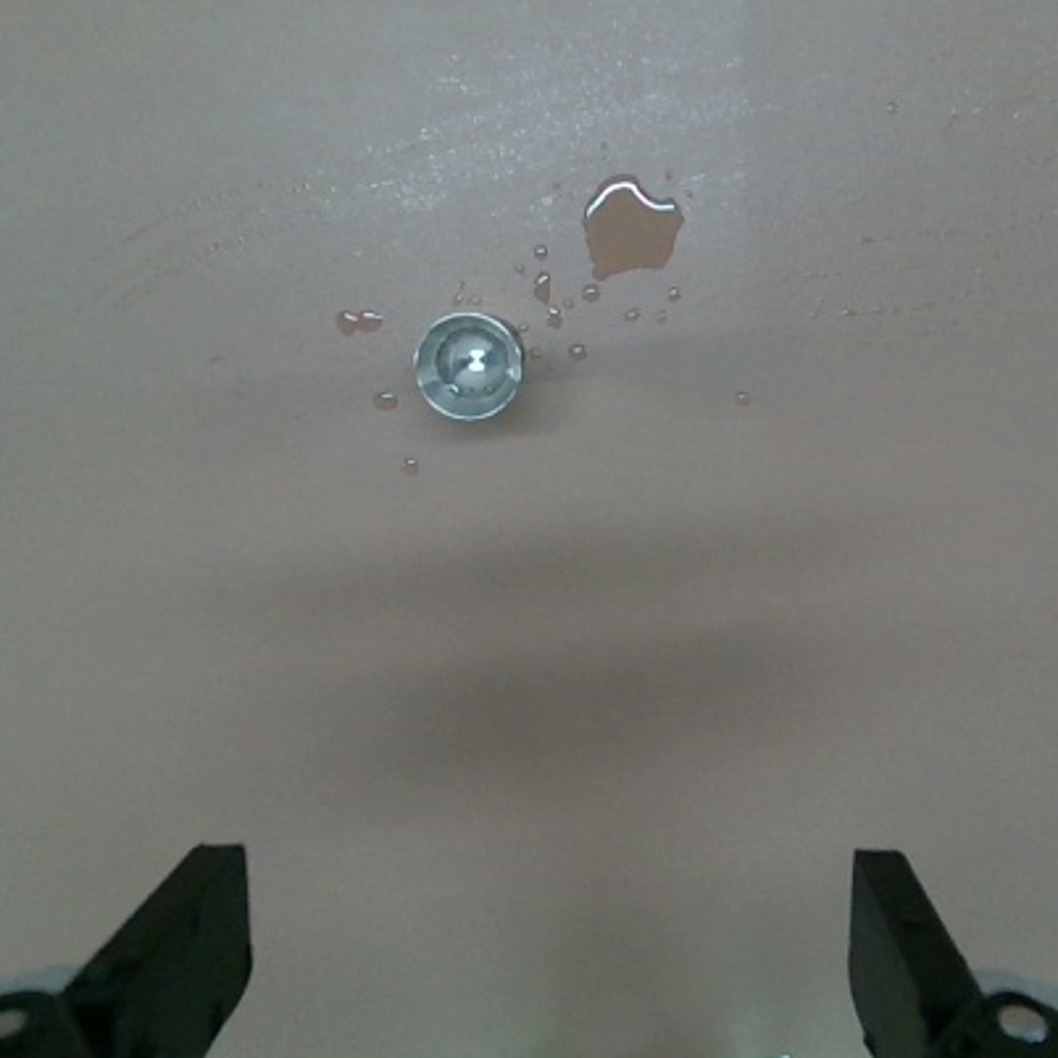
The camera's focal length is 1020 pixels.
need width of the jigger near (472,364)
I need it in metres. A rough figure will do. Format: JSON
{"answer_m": 0.06}

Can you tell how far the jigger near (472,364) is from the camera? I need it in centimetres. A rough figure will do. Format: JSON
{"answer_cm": 57}

